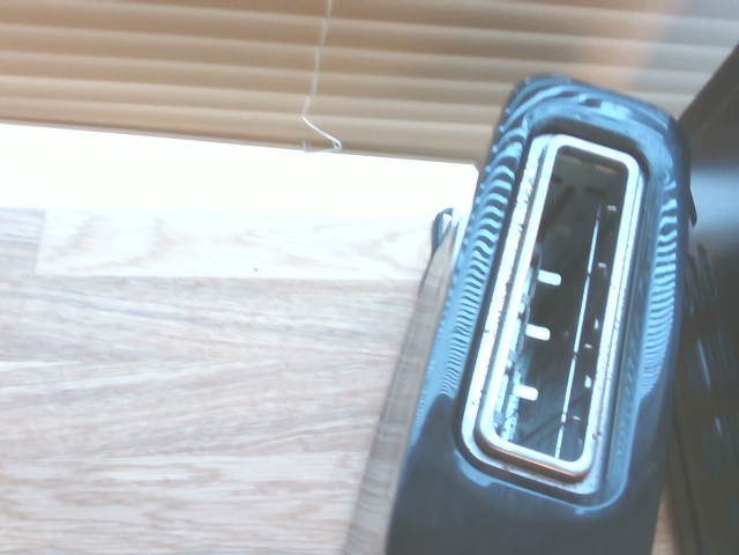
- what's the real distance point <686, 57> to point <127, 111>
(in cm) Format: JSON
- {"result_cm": 32.8}
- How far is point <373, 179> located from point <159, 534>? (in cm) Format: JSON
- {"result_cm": 23.6}
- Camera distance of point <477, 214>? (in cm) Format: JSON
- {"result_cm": 25.8}
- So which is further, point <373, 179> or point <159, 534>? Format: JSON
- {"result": "point <373, 179>"}
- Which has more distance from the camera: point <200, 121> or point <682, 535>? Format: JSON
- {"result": "point <200, 121>"}
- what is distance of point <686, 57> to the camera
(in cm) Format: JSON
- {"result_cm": 40.0}
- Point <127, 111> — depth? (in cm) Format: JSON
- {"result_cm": 42.8}
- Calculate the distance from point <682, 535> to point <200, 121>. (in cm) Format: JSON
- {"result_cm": 35.7}
